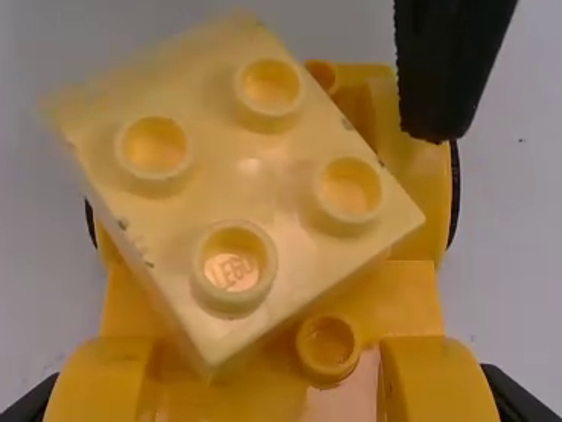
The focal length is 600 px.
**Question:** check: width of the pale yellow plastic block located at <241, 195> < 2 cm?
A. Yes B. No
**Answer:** B

